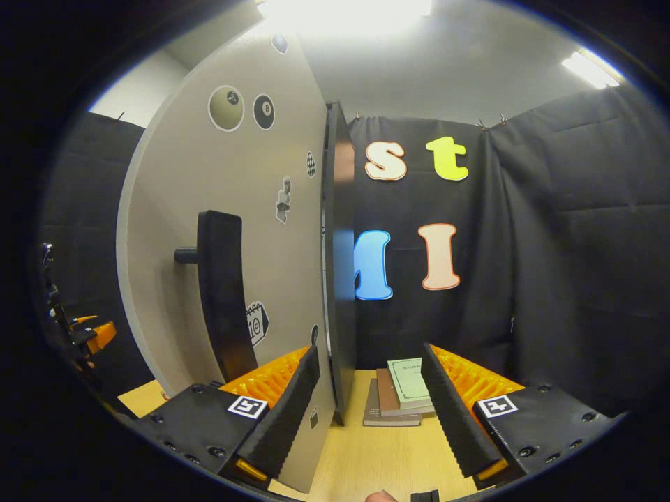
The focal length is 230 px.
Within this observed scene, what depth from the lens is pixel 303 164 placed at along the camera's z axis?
0.30 metres

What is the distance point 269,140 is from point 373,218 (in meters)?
0.68

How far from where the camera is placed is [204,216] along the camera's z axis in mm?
94

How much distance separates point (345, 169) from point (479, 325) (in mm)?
835

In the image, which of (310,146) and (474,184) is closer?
(310,146)

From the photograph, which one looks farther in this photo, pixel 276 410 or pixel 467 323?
pixel 467 323

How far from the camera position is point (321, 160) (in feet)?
1.24

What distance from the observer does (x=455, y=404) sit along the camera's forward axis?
6.1 centimetres

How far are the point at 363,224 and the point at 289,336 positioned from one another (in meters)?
0.66

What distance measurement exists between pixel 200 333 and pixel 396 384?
60.4 cm

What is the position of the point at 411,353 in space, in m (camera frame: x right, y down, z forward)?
(0.303, 0.485, 0.794)

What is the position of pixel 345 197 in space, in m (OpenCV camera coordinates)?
(0.024, -0.147, 0.526)

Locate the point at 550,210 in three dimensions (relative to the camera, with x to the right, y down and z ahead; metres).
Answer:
(0.732, -0.170, 0.486)

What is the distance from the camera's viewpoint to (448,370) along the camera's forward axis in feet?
0.30

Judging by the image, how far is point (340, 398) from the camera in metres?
0.40

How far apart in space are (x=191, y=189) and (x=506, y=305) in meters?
0.96

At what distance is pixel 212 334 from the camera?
0.09 m

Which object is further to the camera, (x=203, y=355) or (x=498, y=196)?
(x=498, y=196)

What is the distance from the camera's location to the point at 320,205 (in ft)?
1.27

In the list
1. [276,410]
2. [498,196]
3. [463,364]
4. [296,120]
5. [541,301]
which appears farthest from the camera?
[498,196]

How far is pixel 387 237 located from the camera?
0.83m

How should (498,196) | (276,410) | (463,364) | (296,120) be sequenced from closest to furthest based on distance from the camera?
(276,410), (463,364), (296,120), (498,196)

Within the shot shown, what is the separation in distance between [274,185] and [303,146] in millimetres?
118
